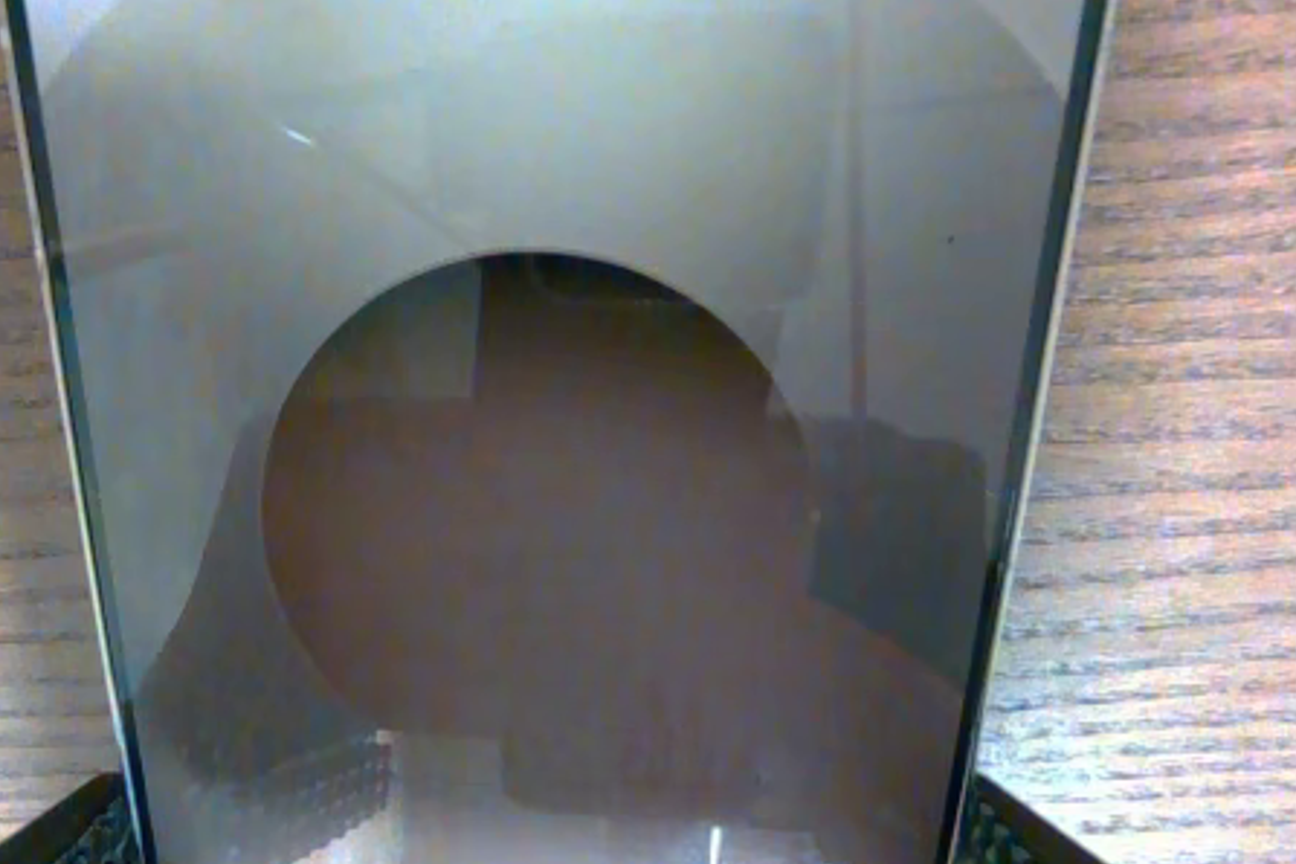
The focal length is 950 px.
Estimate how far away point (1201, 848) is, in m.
0.097
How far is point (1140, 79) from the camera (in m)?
0.074
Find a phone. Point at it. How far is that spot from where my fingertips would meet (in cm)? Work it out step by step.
Where the fingertips would meet: pixel (541, 836), depth ≈ 9.5 cm
Phone: pixel (558, 265), depth ≈ 7.3 cm
Forward = object depth − fingertip depth = 7.3 − 9.5 = -2.2 cm
Right of the fingertips ≈ 0.2 cm
Down from the fingertips ≈ -5.2 cm
Total distance = √(forward² + right² + down²) = √((-2.2)² + 0.2² + (-5.2)²) = 5.6 cm
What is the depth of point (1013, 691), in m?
0.091
